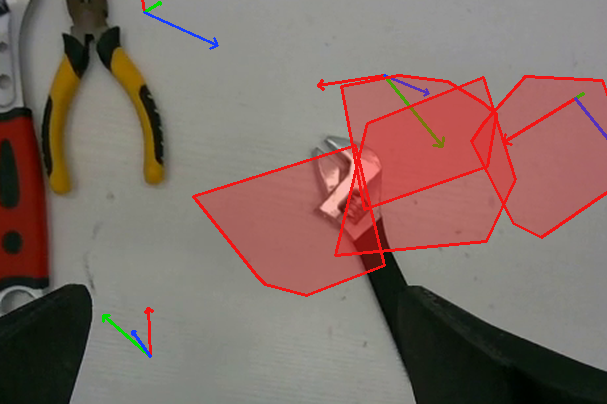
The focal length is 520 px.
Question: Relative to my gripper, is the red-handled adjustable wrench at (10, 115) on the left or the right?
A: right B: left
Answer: B

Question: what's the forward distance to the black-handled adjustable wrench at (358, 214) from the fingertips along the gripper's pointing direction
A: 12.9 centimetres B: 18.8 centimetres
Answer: A

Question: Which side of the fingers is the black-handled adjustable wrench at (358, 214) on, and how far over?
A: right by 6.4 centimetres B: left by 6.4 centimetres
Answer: A

